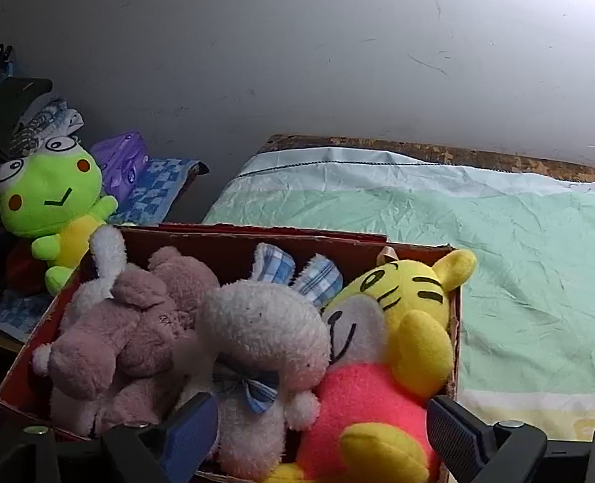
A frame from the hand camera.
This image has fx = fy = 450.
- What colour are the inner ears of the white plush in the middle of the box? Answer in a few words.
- Blue and white check
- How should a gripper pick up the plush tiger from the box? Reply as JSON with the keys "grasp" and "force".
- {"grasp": "close the jaws around its body from above and lift it straight up, clear of the other toys", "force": "gentle but firm, since it is soft and squashes easily"}
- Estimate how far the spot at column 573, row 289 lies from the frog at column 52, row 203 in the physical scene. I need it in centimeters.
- 61 centimetres
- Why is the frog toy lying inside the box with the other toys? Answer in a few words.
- It isn't; it's outside the box.
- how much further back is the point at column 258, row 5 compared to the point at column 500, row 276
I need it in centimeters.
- 19 centimetres
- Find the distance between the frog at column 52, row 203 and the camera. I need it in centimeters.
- 50 centimetres
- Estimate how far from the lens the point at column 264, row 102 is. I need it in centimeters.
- 77 centimetres
